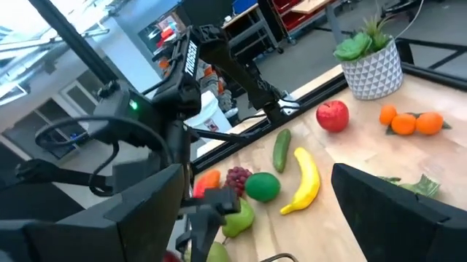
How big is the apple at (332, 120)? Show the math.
Real size ≈ 8.0 cm
Endpoints: (332, 100), (332, 132)
Size in the image = 132 - 100 = 32 px
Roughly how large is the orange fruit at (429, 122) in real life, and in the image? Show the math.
Real size ≈ 4.3 cm
Endpoints: (429, 112), (429, 135)
Size in the image = 135 - 112 = 23 px
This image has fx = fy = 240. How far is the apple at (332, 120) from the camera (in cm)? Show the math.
Depth = focal length * real size / size in the image = 240 * 8.0 / 32 = 60.0 cm
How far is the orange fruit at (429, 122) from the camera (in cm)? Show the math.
Depth = focal length * real size / size in the image = 240 * 4.3 / 23 = 44.9 cm
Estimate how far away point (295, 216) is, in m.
0.491
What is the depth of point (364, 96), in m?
0.642
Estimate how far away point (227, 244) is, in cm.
53.1
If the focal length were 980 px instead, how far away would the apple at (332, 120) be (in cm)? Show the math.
Depth = focal length * real size / size in the image = 980 * 8.0 / 32 = 245.0 cm
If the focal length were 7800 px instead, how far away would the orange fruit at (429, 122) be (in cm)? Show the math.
Depth = focal length * real size / size in the image = 7800 * 4.3 / 23 = 1458.3 cm
